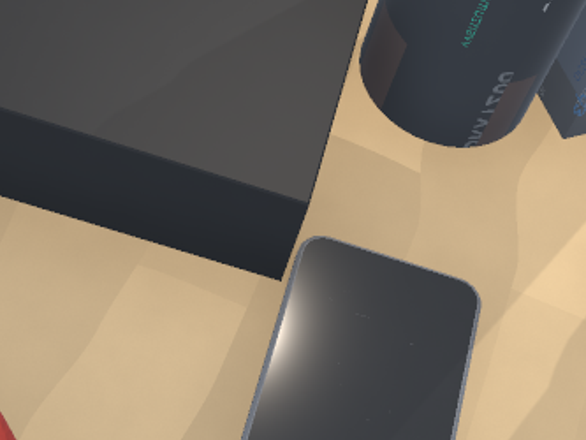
<question>Give me the range from the camera to the box @ (x=161, y=39).
A) 51.5 centimeters B) 28.4 centimeters</question>
<answer>A</answer>
<question>Report the point-to-point distance between the surface at (x=270, y=400) and the box @ (x=161, y=39).
A) 13.7 centimeters B) 3.0 centimeters C) 29.3 centimeters D) 6.4 centimeters</question>
<answer>A</answer>
<question>Give me the range from the camera to the surface at (x=69, y=337).
A) 50.6 centimeters B) 95.2 centimeters C) 178.8 centimeters D) 26.9 centimeters</question>
<answer>A</answer>
<question>Camera-to-surface at (x=118, y=182) range?
A) 50.5 centimeters B) 108.9 centimeters C) 234.9 centimeters D) 506.5 centimeters</question>
<answer>A</answer>
<question>Estimate how far from the lens the surface at (x=270, y=400) is.
A) 88.5 centimeters B) 49.8 centimeters</question>
<answer>B</answer>
<question>Could you work out the distance between the surface at (x=307, y=22) and the surface at (x=118, y=182)?
A) 9.6 centimeters B) 4.5 centimeters C) 1.0 centimeters D) 2.1 centimeters</question>
<answer>A</answer>
<question>More than 97 centimeters between the camera and the surface at (x=4, y=307)?
A) Yes B) No</question>
<answer>B</answer>
<question>How far from the camera would you say the surface at (x=0, y=395) is?
A) 49.0 centimeters B) 152.9 centimeters C) 86.6 centimeters</question>
<answer>A</answer>
